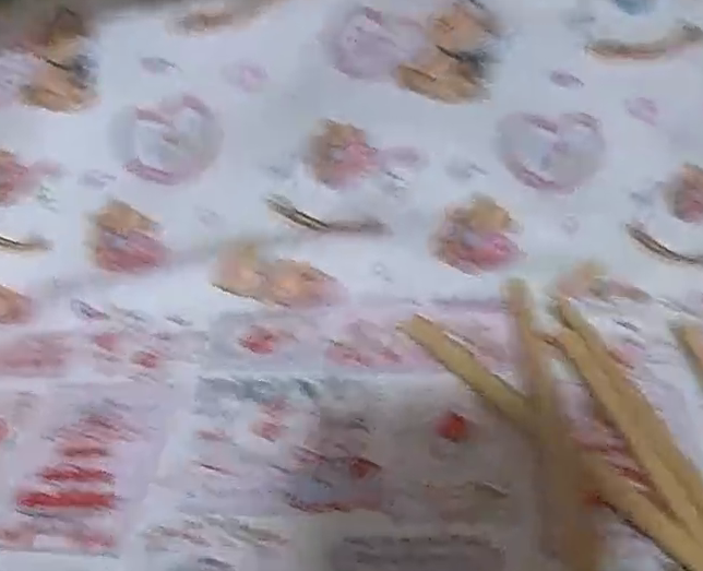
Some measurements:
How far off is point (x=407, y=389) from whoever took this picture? 8.7 in
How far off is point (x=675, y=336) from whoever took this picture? 9.2 in
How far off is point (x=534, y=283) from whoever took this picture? 10.1 in
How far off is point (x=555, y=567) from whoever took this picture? 6.2 in
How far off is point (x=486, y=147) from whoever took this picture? 8.9 in
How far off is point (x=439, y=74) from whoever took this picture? 8.3 in
